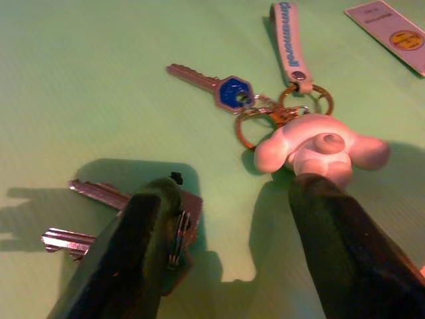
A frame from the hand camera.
How far is it from the keys at (265, 110) over to the surface at (369, 30)?
Answer: approximately 13.3 cm
How far is it from the surface at (243, 110) over to the surface at (156, 193)?
Answer: approximately 7.5 cm
How far is it from the surface at (303, 98) over to the surface at (217, 105)?
Answer: approximately 5.2 cm
How far is it from the surface at (371, 262) over to the surface at (248, 213)?
Answer: approximately 6.2 cm
